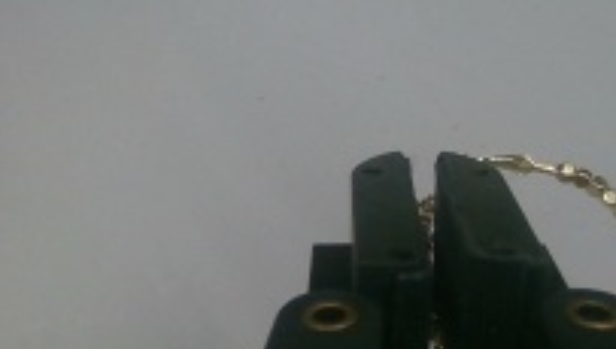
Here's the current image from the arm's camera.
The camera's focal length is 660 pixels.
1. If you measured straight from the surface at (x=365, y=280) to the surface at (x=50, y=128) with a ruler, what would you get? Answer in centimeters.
approx. 15.3cm
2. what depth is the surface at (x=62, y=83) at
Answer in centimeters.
approx. 21.5cm
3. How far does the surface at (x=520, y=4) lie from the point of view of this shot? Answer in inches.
approx. 10.1in
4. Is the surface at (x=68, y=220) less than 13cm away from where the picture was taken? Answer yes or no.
no
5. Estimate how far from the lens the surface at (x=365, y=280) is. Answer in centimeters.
approx. 7.8cm
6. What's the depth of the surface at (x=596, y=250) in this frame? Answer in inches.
approx. 7.4in
